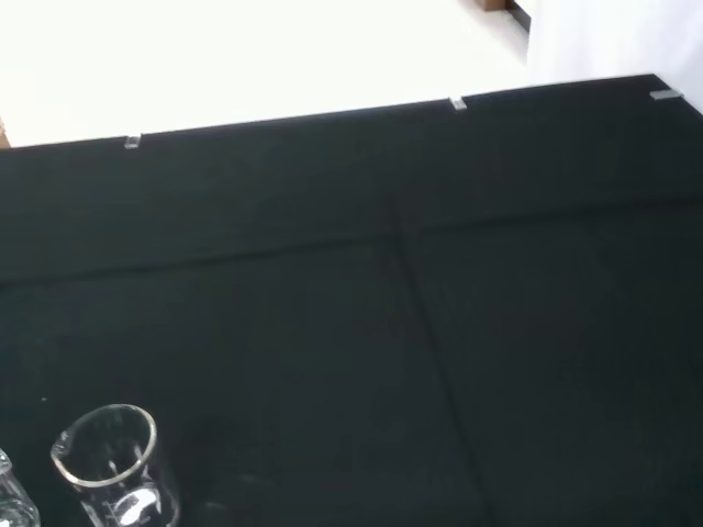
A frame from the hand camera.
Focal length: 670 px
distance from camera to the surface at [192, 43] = 270.8 centimetres
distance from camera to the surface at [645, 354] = 63.1 centimetres
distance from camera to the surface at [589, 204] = 81.6 centimetres
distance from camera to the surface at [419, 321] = 68.0 centimetres
